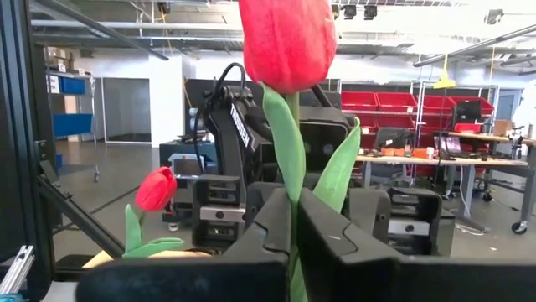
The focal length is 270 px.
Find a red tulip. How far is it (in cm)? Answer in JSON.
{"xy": [289, 26], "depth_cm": 8.2}
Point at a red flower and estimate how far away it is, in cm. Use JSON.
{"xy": [155, 194], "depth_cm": 25.1}
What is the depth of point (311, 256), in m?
0.079
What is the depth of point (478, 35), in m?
4.293
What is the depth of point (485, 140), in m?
3.389
